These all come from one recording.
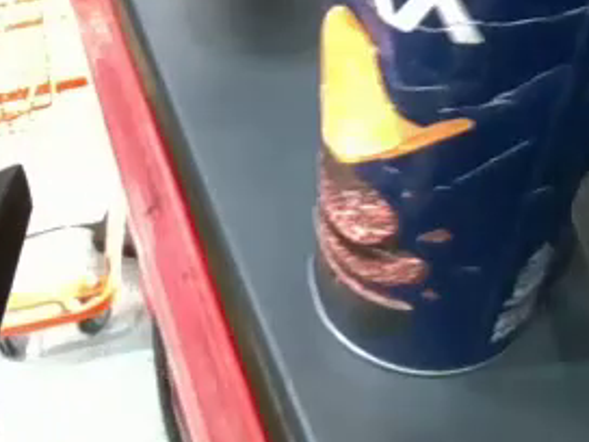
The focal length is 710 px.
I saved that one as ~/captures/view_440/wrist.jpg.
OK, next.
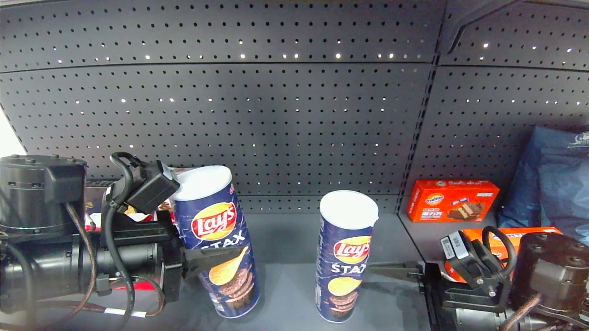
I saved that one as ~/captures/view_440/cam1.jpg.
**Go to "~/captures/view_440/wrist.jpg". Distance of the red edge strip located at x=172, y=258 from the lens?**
The camera is 240 millimetres from the red edge strip located at x=172, y=258.

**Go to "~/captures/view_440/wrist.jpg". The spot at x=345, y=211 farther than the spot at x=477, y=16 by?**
The spot at x=345, y=211 sits 52 millimetres further back.

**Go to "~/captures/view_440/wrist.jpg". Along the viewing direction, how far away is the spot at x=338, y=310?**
It's roughly 204 millimetres from the lens.

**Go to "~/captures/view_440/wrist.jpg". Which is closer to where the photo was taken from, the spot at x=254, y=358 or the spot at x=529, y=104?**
That's the spot at x=529, y=104.

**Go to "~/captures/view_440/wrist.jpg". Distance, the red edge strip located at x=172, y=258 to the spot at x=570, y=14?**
About 160 millimetres.

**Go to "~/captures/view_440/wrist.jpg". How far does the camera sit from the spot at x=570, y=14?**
112 millimetres.

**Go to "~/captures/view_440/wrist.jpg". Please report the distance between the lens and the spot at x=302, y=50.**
About 300 millimetres from the camera.

